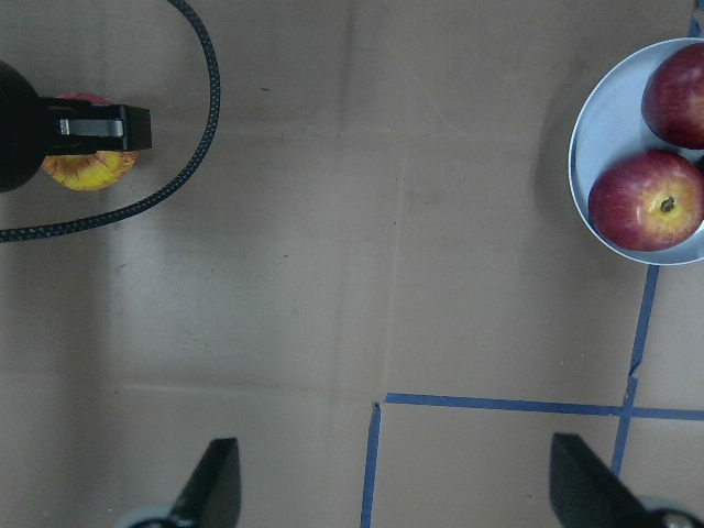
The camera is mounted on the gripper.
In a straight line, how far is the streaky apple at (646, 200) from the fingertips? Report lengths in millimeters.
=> 315 millimeters
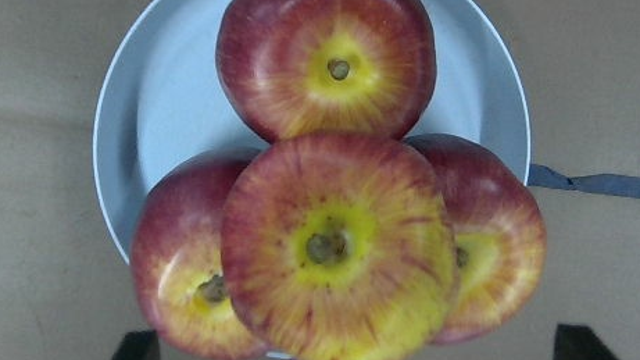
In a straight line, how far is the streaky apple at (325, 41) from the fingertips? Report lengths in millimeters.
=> 94 millimeters
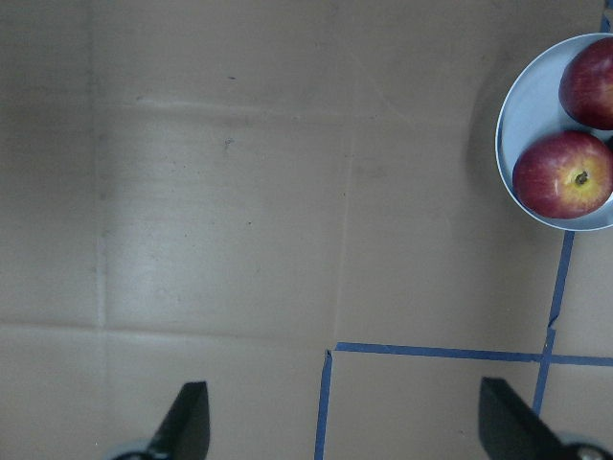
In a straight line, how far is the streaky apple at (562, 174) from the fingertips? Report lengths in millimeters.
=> 315 millimeters
